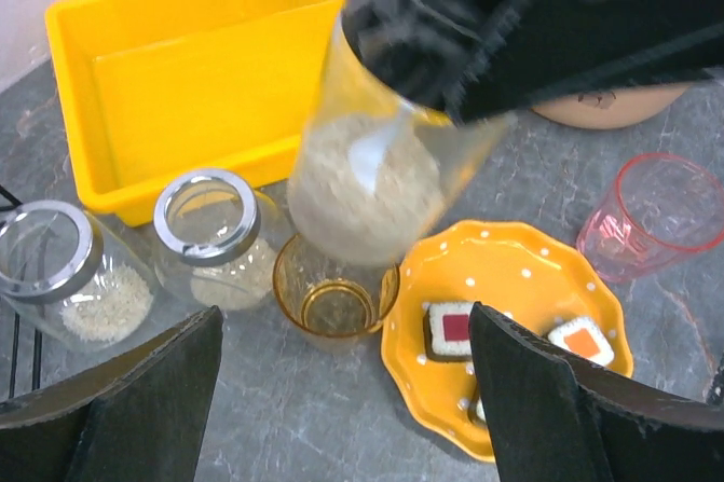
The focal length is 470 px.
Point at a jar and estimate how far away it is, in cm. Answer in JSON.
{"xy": [64, 270], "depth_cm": 28.7}
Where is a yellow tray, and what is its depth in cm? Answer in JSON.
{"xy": [492, 263], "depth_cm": 40.1}
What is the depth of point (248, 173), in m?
0.395
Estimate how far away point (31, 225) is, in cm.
29.8
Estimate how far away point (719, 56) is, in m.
0.095
